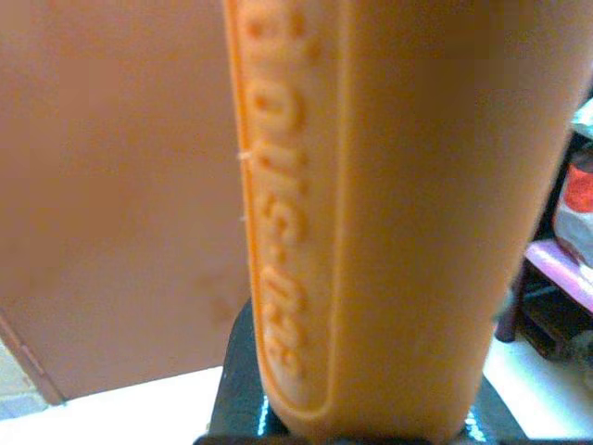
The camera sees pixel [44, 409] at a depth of 1.037 meters.
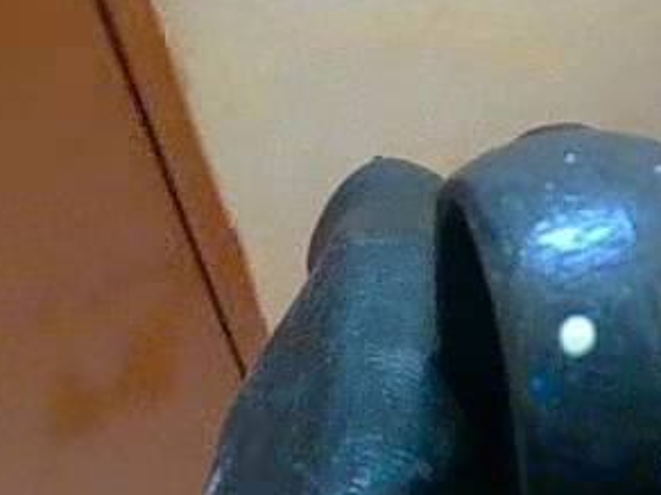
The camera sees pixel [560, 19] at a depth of 0.626 meters.
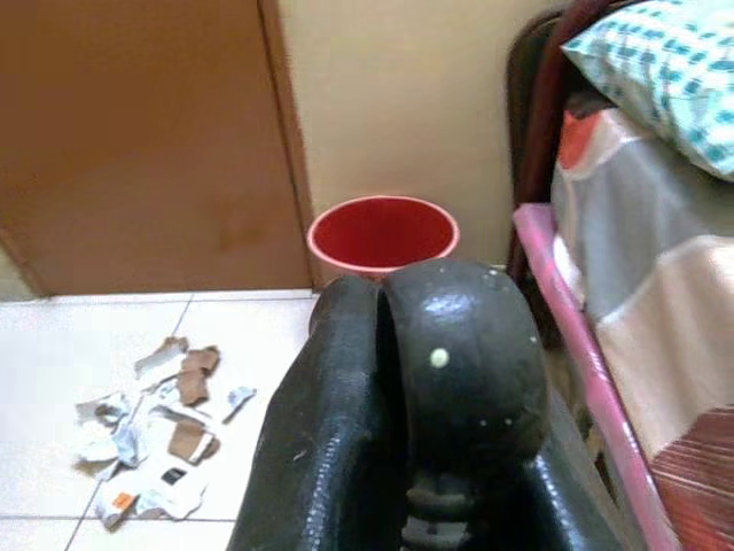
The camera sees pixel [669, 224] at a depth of 0.489 meters.
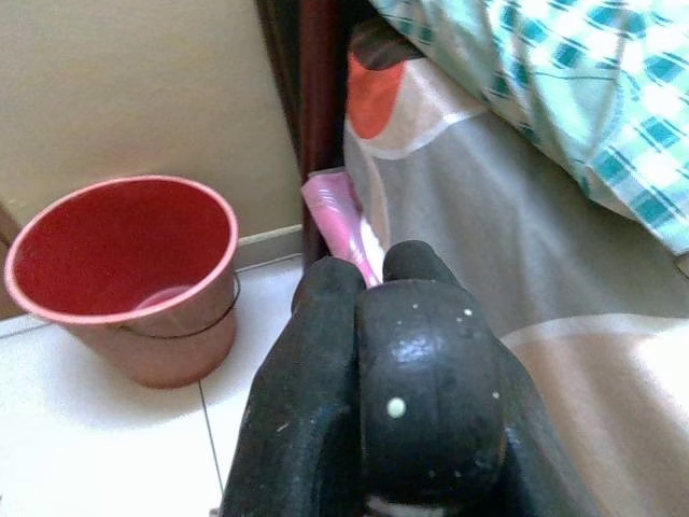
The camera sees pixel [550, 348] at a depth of 0.309 meters.
